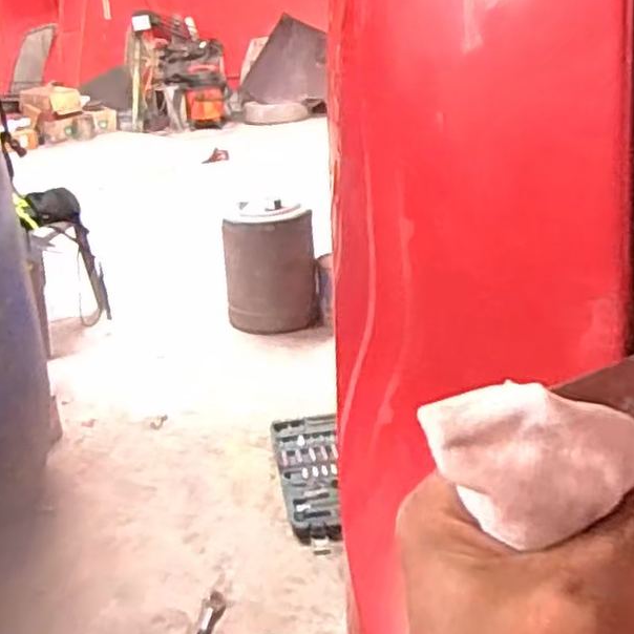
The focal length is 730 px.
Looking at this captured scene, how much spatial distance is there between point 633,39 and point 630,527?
0.140 metres

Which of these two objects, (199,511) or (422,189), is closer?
(422,189)

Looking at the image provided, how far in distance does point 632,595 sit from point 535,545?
0.98 inches

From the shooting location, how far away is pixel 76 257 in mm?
2594

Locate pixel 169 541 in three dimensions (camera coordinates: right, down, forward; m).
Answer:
(-0.314, 0.452, 1.571)

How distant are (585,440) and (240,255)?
2.217 metres

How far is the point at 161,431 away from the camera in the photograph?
6.348 ft

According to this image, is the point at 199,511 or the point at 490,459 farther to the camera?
the point at 199,511

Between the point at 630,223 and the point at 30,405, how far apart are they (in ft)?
5.284

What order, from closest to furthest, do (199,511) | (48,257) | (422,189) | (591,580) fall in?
(591,580) → (422,189) → (199,511) → (48,257)

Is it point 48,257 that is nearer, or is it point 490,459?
point 490,459

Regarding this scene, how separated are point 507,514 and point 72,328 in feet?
8.113

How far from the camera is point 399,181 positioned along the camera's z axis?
0.383 m

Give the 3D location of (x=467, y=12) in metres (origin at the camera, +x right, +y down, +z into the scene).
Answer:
(0.086, -0.177, 0.414)

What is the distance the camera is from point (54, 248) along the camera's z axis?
7.861 ft

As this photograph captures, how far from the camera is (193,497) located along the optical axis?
5.693ft

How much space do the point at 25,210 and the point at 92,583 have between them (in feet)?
4.478

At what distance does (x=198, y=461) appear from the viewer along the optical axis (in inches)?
72.56

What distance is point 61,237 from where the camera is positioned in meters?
2.423

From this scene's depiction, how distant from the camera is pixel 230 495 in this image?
1771 mm

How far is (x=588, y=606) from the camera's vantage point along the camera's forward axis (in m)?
0.212

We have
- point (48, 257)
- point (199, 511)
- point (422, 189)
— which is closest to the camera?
point (422, 189)

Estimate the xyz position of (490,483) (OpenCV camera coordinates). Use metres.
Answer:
(0.048, 0.046, 0.231)
